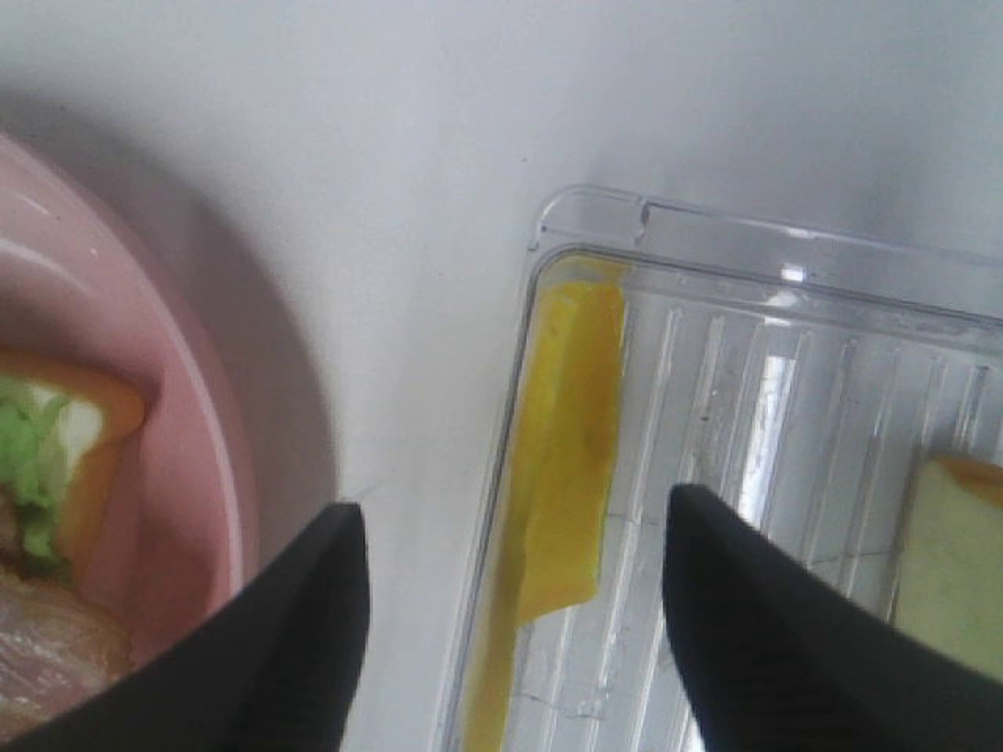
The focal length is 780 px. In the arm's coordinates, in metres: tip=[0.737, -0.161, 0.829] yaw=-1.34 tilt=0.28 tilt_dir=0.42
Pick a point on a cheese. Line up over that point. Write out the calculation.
Cheese: at (563, 455)
Going straight down, the gripper lands at: (506, 512)
Offset right in the picture ≈ 0.012 m
Offset up in the picture ≈ 0.002 m
Picture right, in the arm's axes = (cos(yaw), sin(yaw)) = (cos(-1.34), sin(-1.34)) = (0.229, -0.973)
Picture up, in the arm's axes = (-sin(yaw), cos(yaw)) = (0.973, 0.229)
Move = offset right × picture right + offset up × picture up = 0.012 × (0.229, -0.973) + 0.002 × (0.973, 0.229) = (0.005, -0.011) m
Goal = tip + move = (0.737, -0.161) + (0.005, -0.011) = (0.742, -0.172) m
Distance to move = √(0.005² + (-0.011)²) = 0.012 m
Lined up before moving (within 0.02 m)? 0.012 < 0.02, so yes
